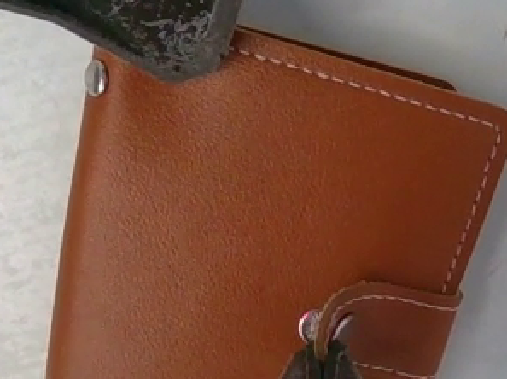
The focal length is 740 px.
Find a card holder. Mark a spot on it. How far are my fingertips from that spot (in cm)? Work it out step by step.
Where the fingertips would meet: at (321, 367), depth ≈ 14.9 cm
Card holder: at (284, 181), depth ≈ 14.5 cm
Forward = object depth - fingertip depth = 14.5 - 14.9 = -0.4 cm
Right of the fingertips ≈ -0.7 cm
Down from the fingertips ≈ -3.7 cm
Distance = sqrt(forward^2 + right^2 + down^2) = sqrt((-0.4)^2 + (-0.7)^2 + (-3.7)^2) = 3.8 cm
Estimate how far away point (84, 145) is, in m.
0.147
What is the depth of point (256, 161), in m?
0.144
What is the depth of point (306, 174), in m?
0.144
